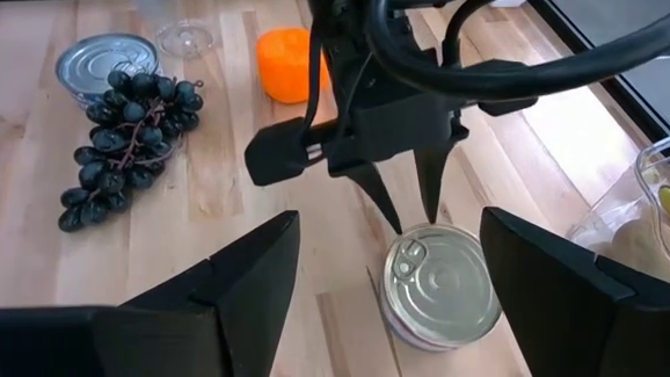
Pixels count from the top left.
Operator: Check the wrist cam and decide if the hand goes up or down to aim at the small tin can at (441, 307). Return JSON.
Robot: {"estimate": "down"}
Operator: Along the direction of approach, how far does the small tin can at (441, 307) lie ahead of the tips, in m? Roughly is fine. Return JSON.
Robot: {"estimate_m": 0.10}
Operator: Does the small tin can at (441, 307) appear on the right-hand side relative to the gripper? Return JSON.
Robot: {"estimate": true}
